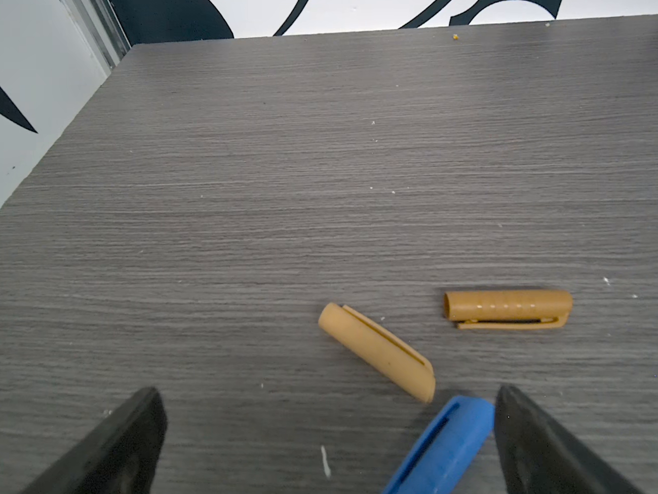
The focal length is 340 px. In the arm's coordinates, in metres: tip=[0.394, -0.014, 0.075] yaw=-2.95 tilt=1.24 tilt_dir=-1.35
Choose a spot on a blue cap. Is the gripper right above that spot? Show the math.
Blue cap: at (438, 461)
Where the gripper would land: (333, 461)
Offset right in the picture ~ 0.040 m
Offset up in the picture ~ -0.003 m
Picture right, in the arm's axes = (cos(yaw), sin(yaw)) = (cos(-2.95), sin(-2.95)) = (-0.982, -0.190)
Picture up, in the arm's axes = (-sin(yaw), cos(yaw)) = (0.190, -0.982)
Move = offset right * picture right + offset up * picture up = 0.040 * (-0.982, -0.190) + (-0.003) * (0.190, -0.982) = (-0.040, -0.005) m
Goal = tip + move = (0.394, -0.014) + (-0.040, -0.005) = (0.354, -0.019) m
Length of the move = sqrt((-0.040)**2 + (-0.005)**2) = 0.040 m
Lined up (within 0.02 m)? 0.040 >= 0.02, so no
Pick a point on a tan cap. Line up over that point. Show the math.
Tan cap: at (378, 353)
Where the gripper would land: (333, 461)
Offset right in the picture ~ 0.022 m
Offset up in the picture ~ 0.035 m
Picture right, in the arm's axes = (cos(yaw), sin(yaw)) = (cos(-2.95), sin(-2.95)) = (-0.982, -0.190)
Picture up, in the arm's axes = (-sin(yaw), cos(yaw)) = (0.190, -0.982)
Move = offset right * picture right + offset up * picture up = 0.022 * (-0.982, -0.190) + 0.035 * (0.190, -0.982) = (-0.015, -0.039) m
Goal = tip + move = (0.394, -0.014) + (-0.015, -0.039) = (0.379, -0.053) m
Length of the move = sqrt((-0.015)**2 + (-0.039)**2) = 0.042 m
Lined up to begin with (within 0.02 m)? 0.042 >= 0.02, so no
